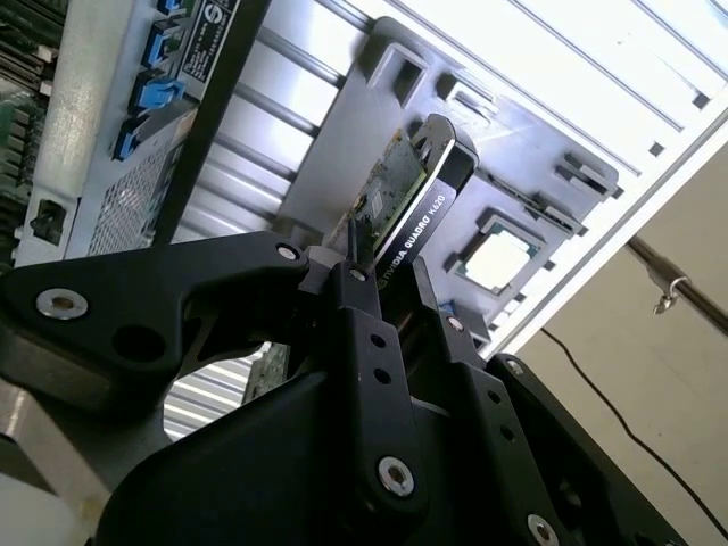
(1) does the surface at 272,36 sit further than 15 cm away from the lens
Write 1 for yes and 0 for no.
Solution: 1
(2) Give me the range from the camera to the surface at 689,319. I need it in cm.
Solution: 151.3 cm
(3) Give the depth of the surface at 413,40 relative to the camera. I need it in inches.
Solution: 11.5 in
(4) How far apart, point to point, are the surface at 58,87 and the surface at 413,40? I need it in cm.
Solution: 21.7 cm
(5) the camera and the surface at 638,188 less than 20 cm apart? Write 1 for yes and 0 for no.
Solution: 0
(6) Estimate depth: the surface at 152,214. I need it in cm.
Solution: 32.1 cm
